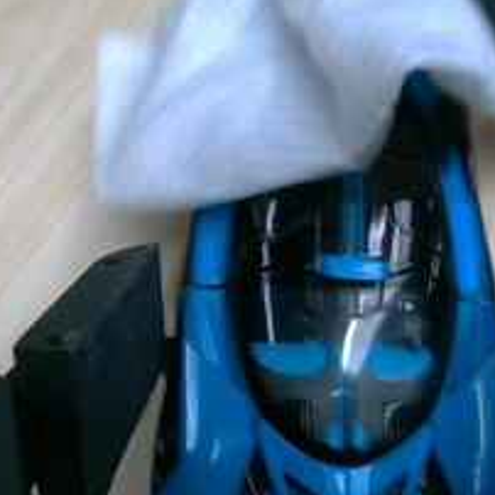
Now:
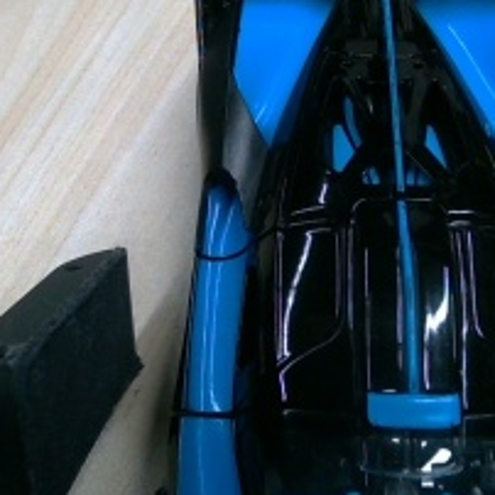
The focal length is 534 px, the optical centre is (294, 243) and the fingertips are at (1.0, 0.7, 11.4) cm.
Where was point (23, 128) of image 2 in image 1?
[53, 96]
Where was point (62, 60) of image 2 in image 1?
[87, 46]
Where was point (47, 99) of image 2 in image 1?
[74, 75]
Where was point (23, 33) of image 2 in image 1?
[55, 25]
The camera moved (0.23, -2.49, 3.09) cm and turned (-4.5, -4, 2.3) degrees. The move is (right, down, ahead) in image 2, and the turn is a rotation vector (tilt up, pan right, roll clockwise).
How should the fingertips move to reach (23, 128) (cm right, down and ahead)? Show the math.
Same point in image 1: (53, 96)
Lens distortion: small
Corrected for the turn = (53, 96) rotated by (4.5, 4, -2.3) degrees = (85, 64)
Disparity in y = 64 - 128 = -64 px
Pixels from centre = 64 - 243 = -179 px
Depth = (focal length · move down - pixels from centre · move ahead) / disparity = (534 · (-2.49) - (-179) · 3.09) / (-64) = (-1329.66 - (-553.11)) / (-64) = -776.55 / (-64) = 12.1 cm
Right of the camera = (x - centre x) · depth / focal length = (23 - 294) · 12.1 / 534 = -6.1 cm
Down from the camera = (y - centre y) · depth / focal length = (128 - 243) · 12.1 / 534 = -2.6 cm
From the fingertips = (right, down, depth) - fingertips = (-6.1, -2.6, 12.1) - (1.0, 0.7, 11.4) = (-7.1, -3.3, 0.7) cm
Between the fingers? no
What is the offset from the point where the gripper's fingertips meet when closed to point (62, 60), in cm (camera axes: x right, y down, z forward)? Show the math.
Same point in image 1: (87, 46)
Lens distortion: small
Corrected for the turn = (87, 46) rotated by (4.5, 4, -2.3) degrees = (114, 10)
Disparity in x = 114 - 62 = 52 px
Pixels from centre = 114 - 294 = -180 px
Depth = (focal length · move right - pixels from centre · move ahead) / disparity = (534 · 0.23 - (-180) · 3.09) / 52 = (122.82 - (-556.2)) / 52 = 679.02 / 52 = 13.1 cm
Right of the camera = (x - centre x) · depth / focal length = (62 - 294) · 13.1 / 534 = -5.7 cm
Down from the camera = (y - centre y) · depth / focal length = (60 - 243) · 13.1 / 534 = -4.5 cm
From the fingertips = (right, down, depth) - fingertips = (-5.7, -4.5, 13.1) - (1.0, 0.7, 11.4) = (-6.7, -5.2, 1.7) cm
Between the fingers? no
